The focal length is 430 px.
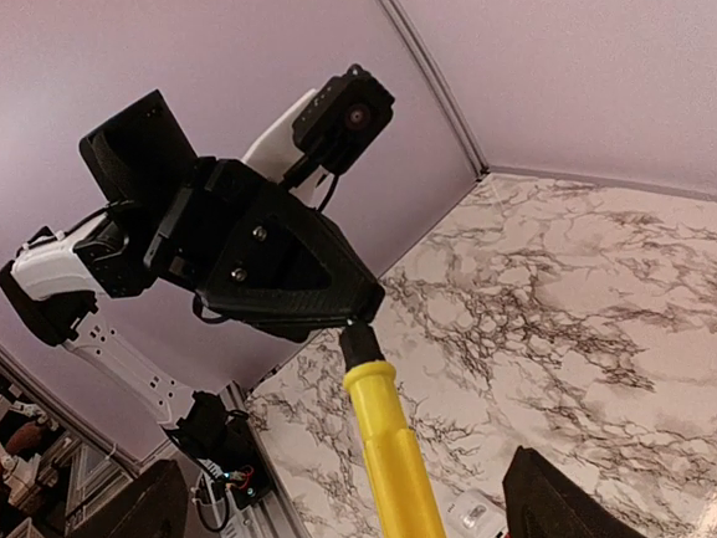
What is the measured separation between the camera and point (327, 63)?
774 mm

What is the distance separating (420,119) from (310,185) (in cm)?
73.4

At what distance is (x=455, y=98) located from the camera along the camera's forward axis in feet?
2.896

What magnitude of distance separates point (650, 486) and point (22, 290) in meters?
0.686

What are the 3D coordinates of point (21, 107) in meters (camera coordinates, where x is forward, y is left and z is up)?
(0.532, 0.566, 0.275)

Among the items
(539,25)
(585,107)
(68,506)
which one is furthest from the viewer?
(68,506)

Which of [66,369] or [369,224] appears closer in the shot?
[66,369]

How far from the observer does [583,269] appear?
1.819ft

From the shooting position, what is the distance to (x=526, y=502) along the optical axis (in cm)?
8.4

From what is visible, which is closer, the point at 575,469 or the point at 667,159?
the point at 575,469

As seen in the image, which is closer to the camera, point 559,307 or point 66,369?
point 559,307

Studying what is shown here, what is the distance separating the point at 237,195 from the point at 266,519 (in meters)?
0.502

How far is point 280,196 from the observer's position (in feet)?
0.632

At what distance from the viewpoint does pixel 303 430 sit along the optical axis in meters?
0.620

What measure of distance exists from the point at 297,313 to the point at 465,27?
749mm

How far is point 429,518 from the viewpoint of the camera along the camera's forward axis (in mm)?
105

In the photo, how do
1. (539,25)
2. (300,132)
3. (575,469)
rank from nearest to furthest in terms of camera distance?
(300,132) < (575,469) < (539,25)

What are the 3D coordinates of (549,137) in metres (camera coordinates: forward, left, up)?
(0.738, -0.366, 0.249)

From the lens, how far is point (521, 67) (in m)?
0.675

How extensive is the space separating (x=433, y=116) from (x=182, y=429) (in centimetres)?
79.4

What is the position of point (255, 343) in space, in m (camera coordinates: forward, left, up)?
(0.827, 0.204, -0.148)

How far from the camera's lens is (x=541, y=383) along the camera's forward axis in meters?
0.463

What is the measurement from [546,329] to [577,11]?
1.526 ft
